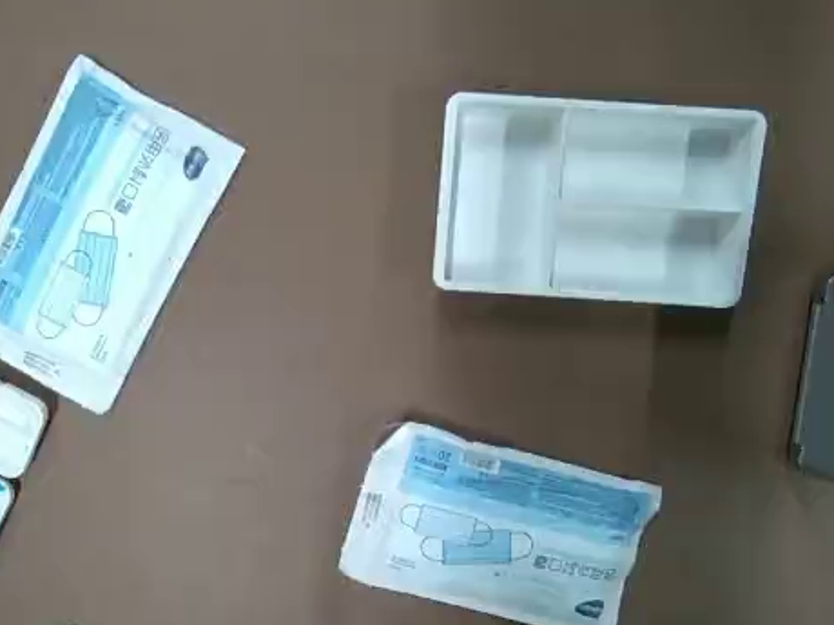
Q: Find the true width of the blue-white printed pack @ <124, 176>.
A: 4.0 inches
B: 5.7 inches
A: B
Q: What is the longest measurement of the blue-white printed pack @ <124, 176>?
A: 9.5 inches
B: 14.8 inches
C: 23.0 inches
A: A
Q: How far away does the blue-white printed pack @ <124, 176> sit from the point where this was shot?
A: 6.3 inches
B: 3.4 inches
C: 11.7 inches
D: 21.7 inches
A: D
